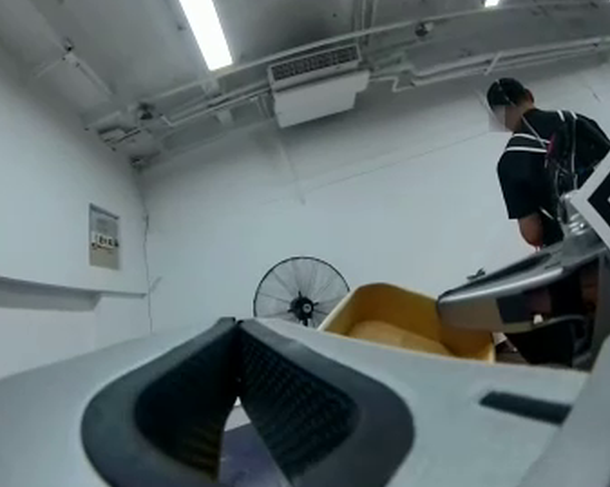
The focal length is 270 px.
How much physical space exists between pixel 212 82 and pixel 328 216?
6.044 feet

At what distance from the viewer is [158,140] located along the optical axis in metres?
2.656

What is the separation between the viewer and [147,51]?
1.745 m

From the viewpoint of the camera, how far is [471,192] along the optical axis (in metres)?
2.988

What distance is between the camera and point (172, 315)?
8.924ft

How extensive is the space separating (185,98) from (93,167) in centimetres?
122.2

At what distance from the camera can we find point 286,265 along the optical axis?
2.344 meters

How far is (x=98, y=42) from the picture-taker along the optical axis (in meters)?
1.426

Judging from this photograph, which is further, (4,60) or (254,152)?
(254,152)

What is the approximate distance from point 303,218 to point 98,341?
2304 millimetres

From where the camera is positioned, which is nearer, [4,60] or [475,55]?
[4,60]

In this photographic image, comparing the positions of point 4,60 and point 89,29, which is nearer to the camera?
point 4,60

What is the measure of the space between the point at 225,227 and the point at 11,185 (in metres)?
2.066

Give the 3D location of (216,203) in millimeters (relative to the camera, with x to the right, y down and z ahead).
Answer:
(-992, -436, 2928)

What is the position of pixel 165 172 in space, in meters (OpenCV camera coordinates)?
(-1.707, -0.843, 2.969)

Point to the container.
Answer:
(402, 315)

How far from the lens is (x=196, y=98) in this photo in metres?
2.421

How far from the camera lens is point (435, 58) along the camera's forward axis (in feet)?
9.063
